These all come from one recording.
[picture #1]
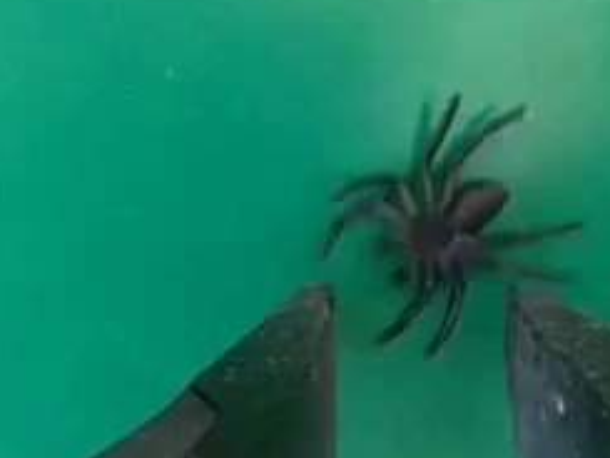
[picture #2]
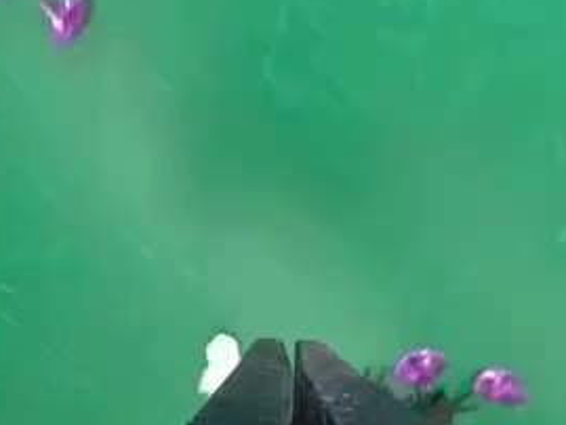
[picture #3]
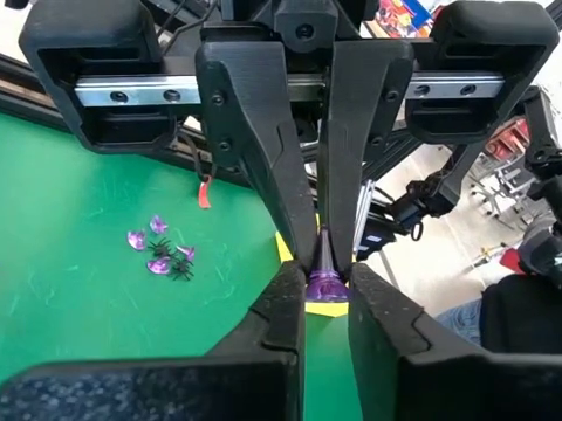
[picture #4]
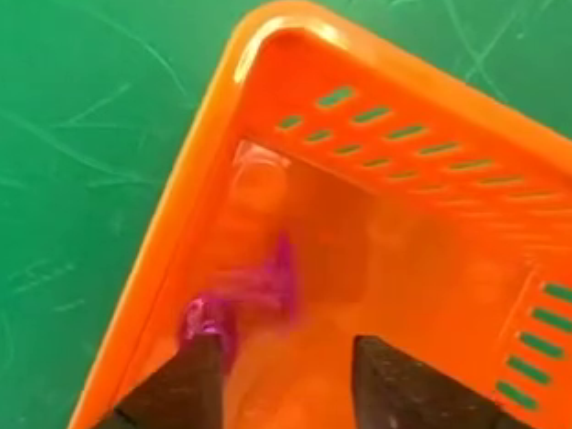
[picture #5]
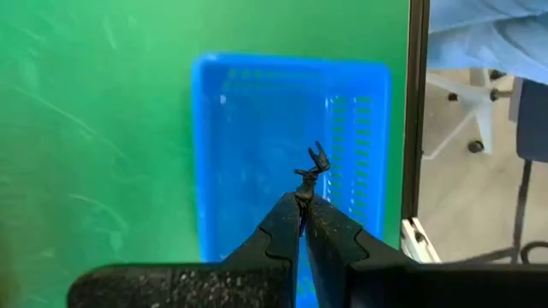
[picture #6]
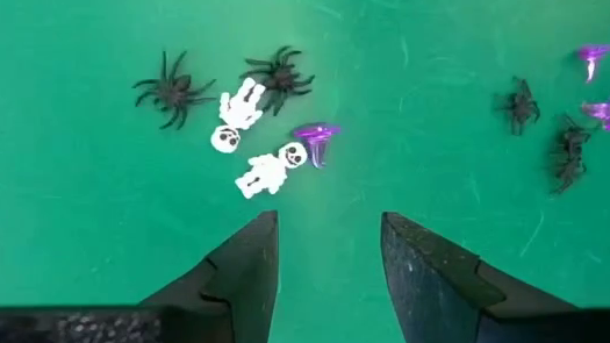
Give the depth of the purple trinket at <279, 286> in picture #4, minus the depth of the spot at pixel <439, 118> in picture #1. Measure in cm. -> 3.8 centimeters.
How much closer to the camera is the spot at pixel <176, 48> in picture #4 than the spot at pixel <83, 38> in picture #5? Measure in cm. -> 2.3 centimeters.
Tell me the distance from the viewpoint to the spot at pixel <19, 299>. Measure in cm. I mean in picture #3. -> 30.8 centimeters.
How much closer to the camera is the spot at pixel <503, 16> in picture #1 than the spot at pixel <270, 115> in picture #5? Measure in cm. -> 9.2 centimeters.
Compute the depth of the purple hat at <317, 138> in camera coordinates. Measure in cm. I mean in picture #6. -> 18.7 centimeters.
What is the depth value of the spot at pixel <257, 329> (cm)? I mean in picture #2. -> 29.8 centimeters.
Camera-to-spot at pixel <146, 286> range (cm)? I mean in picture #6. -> 17.1 centimeters.
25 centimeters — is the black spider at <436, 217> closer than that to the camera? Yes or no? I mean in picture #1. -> Yes.
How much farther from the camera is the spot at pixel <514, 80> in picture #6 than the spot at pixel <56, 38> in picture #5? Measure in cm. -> 7.2 centimeters.
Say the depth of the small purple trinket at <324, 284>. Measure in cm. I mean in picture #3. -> 10.6 centimeters.
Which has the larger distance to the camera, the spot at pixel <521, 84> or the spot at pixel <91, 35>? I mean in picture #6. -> The spot at pixel <521, 84>.
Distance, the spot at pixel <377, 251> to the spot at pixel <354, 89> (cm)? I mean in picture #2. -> 6.8 centimeters.
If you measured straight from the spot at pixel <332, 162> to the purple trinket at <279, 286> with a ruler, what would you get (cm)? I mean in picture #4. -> 3.2 centimeters.
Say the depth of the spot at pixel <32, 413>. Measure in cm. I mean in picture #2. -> 30.2 centimeters.
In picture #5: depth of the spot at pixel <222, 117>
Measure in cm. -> 18.7 centimeters.
